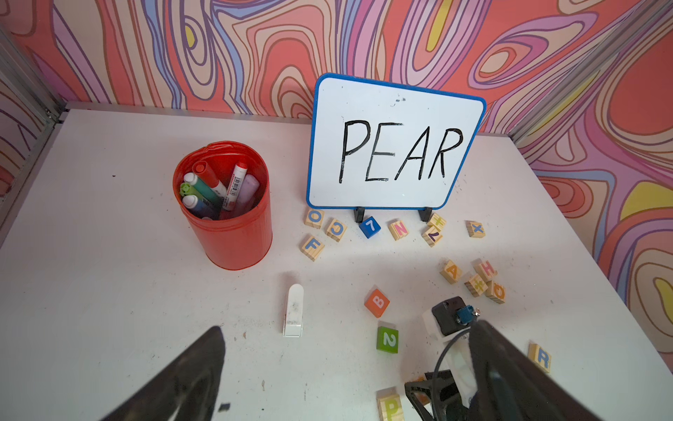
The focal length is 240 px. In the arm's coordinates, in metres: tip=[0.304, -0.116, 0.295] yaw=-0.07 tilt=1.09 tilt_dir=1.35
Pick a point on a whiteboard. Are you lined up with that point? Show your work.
Whiteboard: at (377, 121)
Spot straight below the gripper: (282, 367)
Offset right in the image ~ 0.100 m
Offset up in the image ~ 0.309 m
Image right, in the arm's axes = (cos(yaw), sin(yaw)) = (cos(-0.07), sin(-0.07)) = (0.998, -0.070)
Image up, in the arm's axes = (-sin(yaw), cos(yaw)) = (0.070, 0.998)
Move = offset right * image right + offset up * image up = 0.100 * (0.998, -0.070) + 0.309 * (0.070, 0.998) = (0.121, 0.301) m
New position = tip + move = (0.304, -0.116) + (0.121, 0.301) = (0.425, 0.185) m
Distance to move = sqrt(0.121**2 + 0.301**2) = 0.324 m
Lined up (within 0.02 m)? 0.324 >= 0.02, so no
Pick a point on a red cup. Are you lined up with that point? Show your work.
Red cup: at (235, 240)
Spot straight below the gripper: (282, 367)
Offset right in the image ~ -0.078 m
Offset up in the image ~ 0.116 m
Image right, in the arm's axes = (cos(yaw), sin(yaw)) = (cos(-0.07), sin(-0.07)) = (0.998, -0.070)
Image up, in the arm's axes = (-sin(yaw), cos(yaw)) = (0.070, 0.998)
Move = offset right * image right + offset up * image up = -0.078 * (0.998, -0.070) + 0.116 * (0.070, 0.998) = (-0.070, 0.121) m
New position = tip + move = (0.304, -0.116) + (-0.070, 0.121) = (0.234, 0.005) m
Distance to move = sqrt((-0.070)**2 + 0.121**2) = 0.140 m
Lined up (within 0.02 m)? 0.140 >= 0.02, so no
